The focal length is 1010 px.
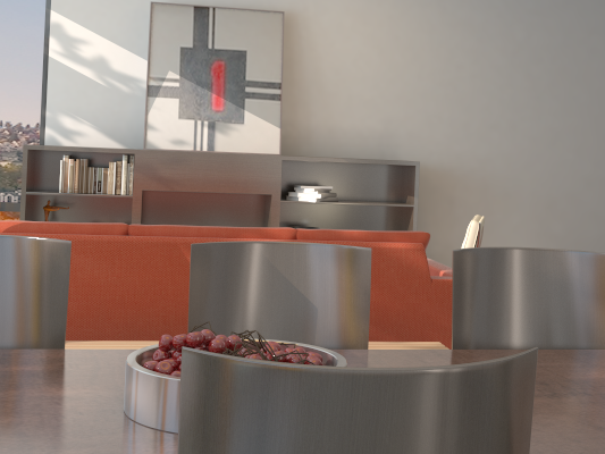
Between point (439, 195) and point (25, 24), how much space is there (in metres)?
4.14

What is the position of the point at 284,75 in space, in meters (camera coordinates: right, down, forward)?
(-0.17, -1.42, 9.44)

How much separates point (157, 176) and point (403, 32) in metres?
2.77

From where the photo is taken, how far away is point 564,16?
32.0 feet

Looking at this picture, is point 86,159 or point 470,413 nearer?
point 470,413

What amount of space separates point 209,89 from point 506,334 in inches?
259

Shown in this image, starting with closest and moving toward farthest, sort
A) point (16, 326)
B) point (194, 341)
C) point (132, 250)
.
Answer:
1. point (194, 341)
2. point (16, 326)
3. point (132, 250)

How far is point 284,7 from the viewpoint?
9383mm

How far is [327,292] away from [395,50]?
711 cm

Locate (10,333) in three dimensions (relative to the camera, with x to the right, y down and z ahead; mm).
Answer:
(-733, 264, 2650)

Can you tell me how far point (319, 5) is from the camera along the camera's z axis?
30.9 feet

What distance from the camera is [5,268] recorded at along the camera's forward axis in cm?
267

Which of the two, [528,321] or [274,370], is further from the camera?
[528,321]

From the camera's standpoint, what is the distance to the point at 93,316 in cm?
463

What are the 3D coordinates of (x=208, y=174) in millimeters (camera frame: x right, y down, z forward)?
(-804, -458, 8748)

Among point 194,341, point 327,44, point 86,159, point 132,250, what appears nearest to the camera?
point 194,341

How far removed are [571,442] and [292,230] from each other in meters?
2.99

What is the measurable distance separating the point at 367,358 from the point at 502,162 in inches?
297

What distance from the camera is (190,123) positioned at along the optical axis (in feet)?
29.7

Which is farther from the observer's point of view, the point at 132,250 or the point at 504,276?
the point at 132,250

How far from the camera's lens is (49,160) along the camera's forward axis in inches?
357

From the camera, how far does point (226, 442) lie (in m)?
1.25

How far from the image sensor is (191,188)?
28.6 feet
